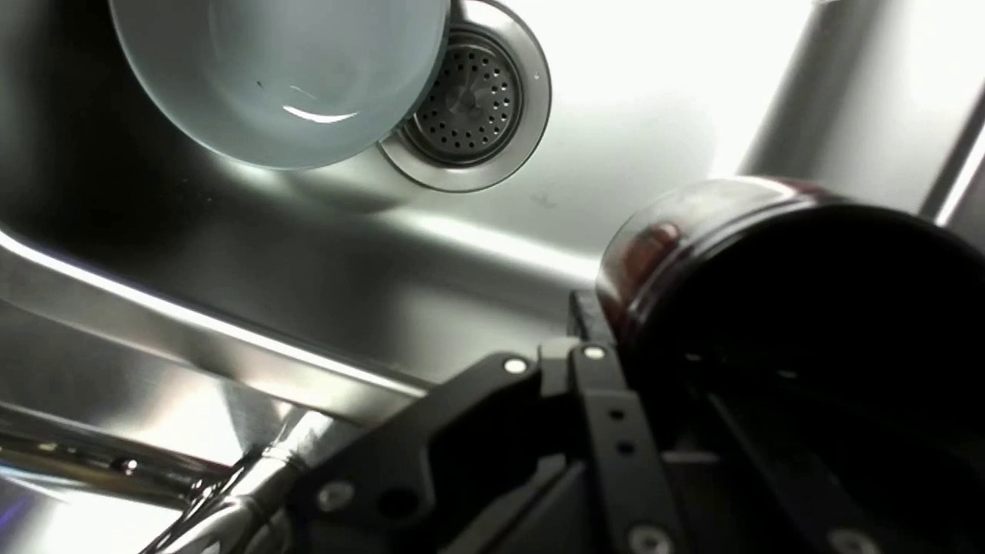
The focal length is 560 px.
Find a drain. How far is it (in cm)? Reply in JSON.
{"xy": [459, 125], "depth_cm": 35.5}
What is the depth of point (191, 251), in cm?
31.3
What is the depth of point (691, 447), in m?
0.113
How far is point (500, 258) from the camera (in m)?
0.371
